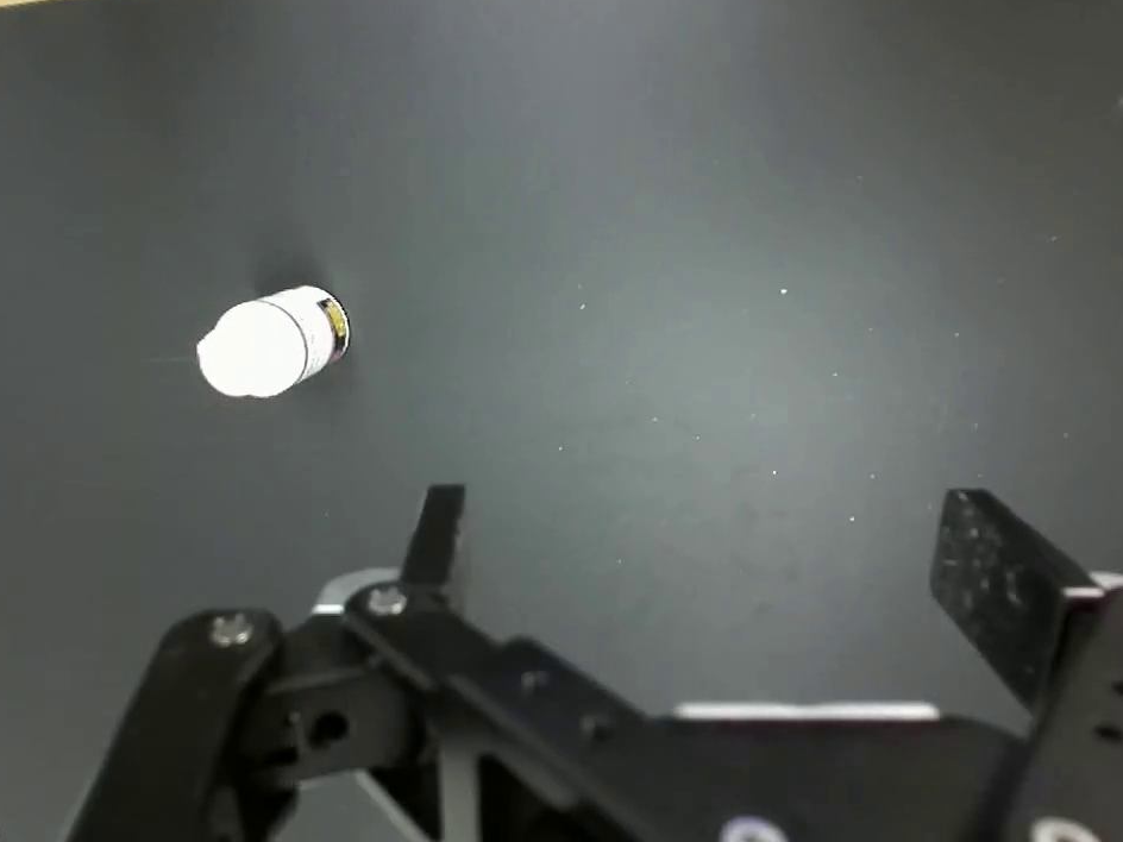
What's the actual width across the bottle at 276,341?
6 centimetres.
Work out how far the bottle at 276,341 is from the camera's viewpoint.
51 centimetres.
